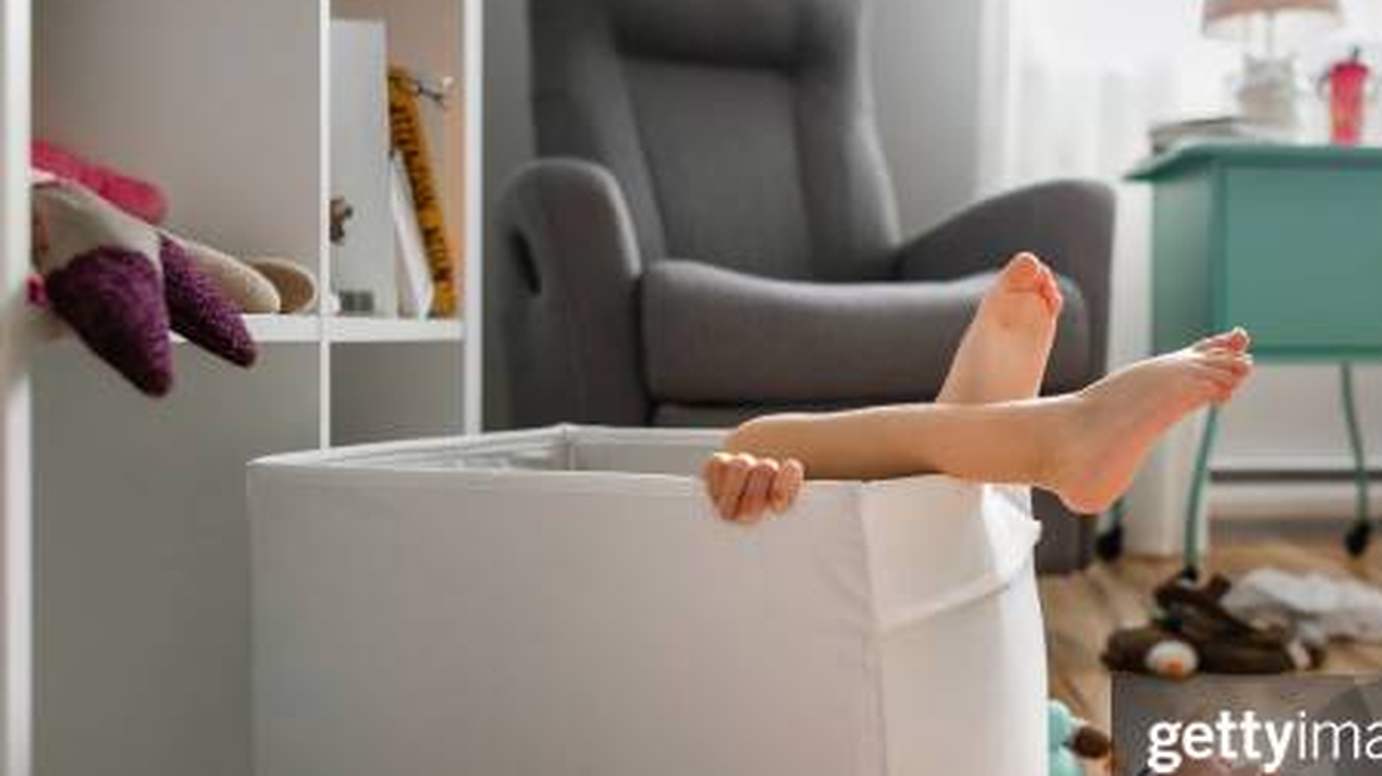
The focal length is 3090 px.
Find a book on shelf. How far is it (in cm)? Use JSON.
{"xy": [361, 173], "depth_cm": 260.5}
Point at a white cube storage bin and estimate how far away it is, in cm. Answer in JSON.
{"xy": [657, 743], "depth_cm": 197.4}
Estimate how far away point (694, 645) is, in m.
1.964
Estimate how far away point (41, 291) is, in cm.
182.7
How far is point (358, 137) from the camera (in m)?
2.584
